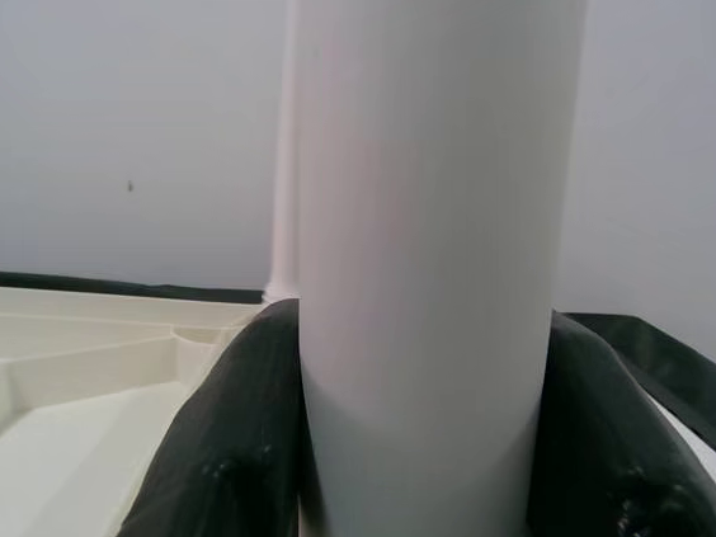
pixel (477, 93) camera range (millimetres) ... 57
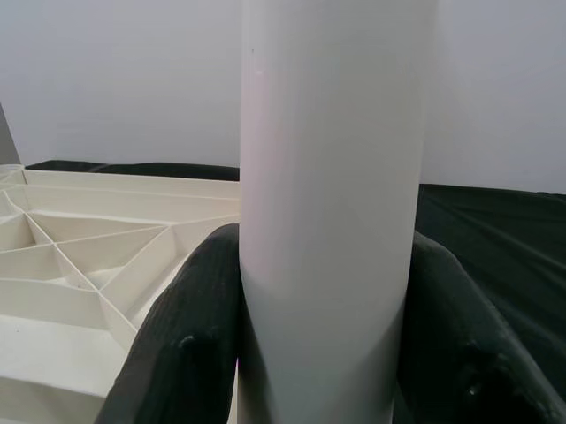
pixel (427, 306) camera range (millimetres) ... 64
